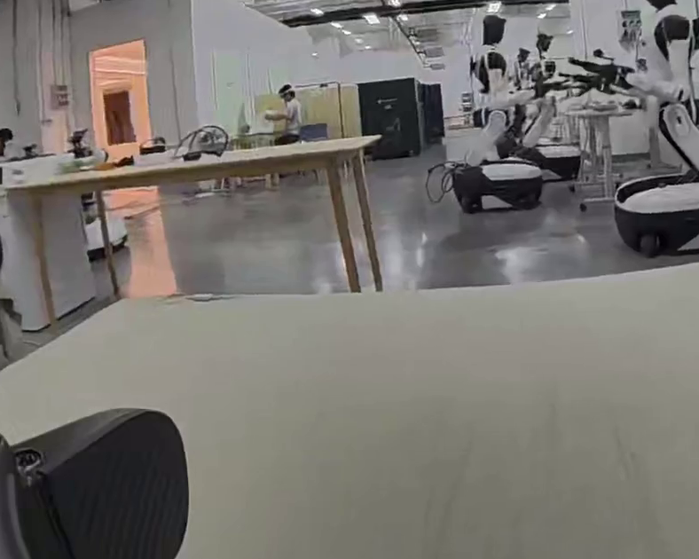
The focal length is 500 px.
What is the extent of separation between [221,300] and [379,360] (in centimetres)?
53.7

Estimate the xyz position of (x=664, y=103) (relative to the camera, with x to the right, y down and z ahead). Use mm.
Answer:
(1555, -841, 2048)

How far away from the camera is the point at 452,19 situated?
288.69 inches

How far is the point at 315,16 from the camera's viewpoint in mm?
7729

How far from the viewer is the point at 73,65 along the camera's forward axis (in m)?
6.81

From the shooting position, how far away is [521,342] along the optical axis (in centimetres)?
79.5

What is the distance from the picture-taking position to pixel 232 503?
1.763 ft

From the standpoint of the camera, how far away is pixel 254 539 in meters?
0.48

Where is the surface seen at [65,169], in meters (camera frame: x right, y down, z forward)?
(-1.535, -0.491, 2.426)

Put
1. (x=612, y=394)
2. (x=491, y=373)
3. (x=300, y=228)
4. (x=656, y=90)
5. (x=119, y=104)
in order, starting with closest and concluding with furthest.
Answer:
1. (x=612, y=394)
2. (x=491, y=373)
3. (x=656, y=90)
4. (x=300, y=228)
5. (x=119, y=104)

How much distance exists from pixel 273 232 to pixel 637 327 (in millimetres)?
3789

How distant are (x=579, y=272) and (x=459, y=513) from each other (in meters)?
2.10

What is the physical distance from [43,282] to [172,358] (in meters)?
1.82

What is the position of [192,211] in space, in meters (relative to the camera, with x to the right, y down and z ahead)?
(-1.903, -0.739, 5.927)

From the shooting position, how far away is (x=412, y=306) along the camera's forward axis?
1038mm

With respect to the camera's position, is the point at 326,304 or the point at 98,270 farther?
the point at 98,270

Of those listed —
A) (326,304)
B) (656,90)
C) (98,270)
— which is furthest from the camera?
(98,270)

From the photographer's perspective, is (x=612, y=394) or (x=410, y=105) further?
(x=410, y=105)

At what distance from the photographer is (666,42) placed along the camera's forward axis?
1855mm

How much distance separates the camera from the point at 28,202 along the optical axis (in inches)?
87.67

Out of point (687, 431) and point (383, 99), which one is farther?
point (383, 99)

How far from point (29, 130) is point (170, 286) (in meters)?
5.19

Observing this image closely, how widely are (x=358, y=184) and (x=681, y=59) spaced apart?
67.22 inches
